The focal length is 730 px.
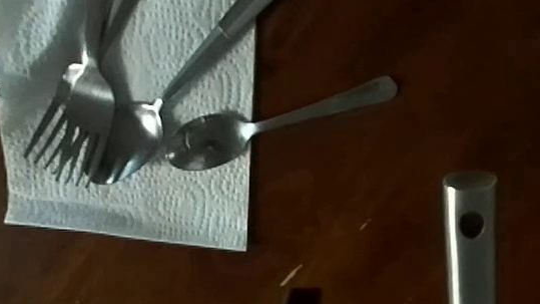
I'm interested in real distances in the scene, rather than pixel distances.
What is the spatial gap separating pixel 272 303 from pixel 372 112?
0.139 meters

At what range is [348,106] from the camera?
0.422 meters

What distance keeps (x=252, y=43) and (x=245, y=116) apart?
0.042m

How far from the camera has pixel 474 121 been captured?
1.342 ft

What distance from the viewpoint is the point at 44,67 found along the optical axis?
0.450 metres

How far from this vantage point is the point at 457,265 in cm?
33.8

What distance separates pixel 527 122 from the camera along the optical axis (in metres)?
0.403

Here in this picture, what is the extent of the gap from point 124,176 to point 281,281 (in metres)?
0.113

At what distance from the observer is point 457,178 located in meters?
0.325

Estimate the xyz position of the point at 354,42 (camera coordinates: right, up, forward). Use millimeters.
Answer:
(47, 60, 413)

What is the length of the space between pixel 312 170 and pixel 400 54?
3.35 inches

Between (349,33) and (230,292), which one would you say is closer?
(349,33)

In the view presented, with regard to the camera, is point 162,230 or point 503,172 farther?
point 162,230

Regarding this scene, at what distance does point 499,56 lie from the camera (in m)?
0.397

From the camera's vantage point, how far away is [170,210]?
1.521 ft

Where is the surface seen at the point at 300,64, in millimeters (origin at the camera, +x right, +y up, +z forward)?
(18, 49, 425)

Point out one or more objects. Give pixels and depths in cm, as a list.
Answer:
- straight silver handle (474, 295): 34.5 cm
